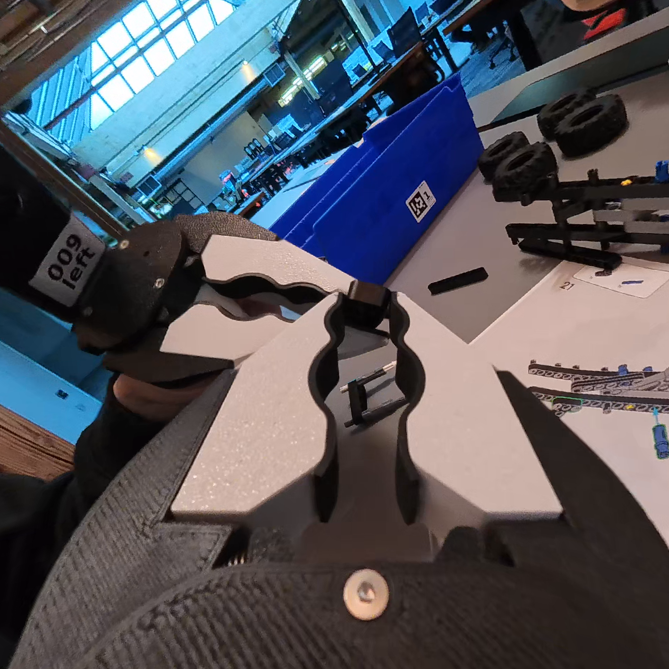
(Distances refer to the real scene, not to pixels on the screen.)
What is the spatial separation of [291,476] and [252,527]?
0.010m

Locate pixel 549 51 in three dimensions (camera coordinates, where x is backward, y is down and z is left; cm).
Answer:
(-206.0, -162.8, -124.9)

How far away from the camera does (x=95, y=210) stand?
15.013 feet

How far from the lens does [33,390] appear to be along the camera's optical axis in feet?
13.784

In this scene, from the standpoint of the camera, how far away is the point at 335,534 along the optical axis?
0.230m

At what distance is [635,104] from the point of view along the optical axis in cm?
32.5

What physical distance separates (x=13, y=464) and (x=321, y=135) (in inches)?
159.66

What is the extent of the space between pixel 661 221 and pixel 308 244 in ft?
1.435

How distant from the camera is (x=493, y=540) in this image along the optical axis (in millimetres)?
60

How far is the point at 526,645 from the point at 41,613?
0.063m

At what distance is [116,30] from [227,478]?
6.605 m

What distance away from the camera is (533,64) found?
2053 millimetres

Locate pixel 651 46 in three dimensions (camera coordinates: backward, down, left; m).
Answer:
(-0.379, -0.313, -0.347)

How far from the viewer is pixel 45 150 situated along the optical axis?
4.864 metres

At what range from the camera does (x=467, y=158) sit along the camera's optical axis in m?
0.461

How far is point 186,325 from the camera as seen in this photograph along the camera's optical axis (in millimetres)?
179

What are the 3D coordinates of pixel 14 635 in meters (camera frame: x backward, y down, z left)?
(-0.304, 0.220, 0.230)
